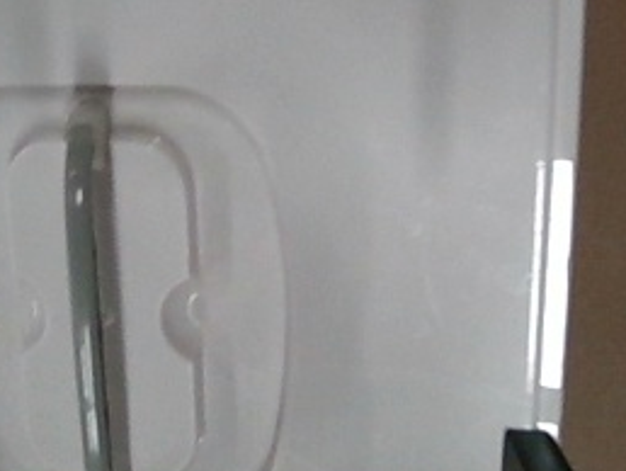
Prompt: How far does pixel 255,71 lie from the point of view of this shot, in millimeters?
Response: ~222 millimeters

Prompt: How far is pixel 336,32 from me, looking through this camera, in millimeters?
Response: ~216 millimeters

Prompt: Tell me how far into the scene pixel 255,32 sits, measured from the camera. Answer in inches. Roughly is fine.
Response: ~9 inches

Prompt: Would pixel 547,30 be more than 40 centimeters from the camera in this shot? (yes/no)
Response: no

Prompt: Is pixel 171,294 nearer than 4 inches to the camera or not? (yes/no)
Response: no

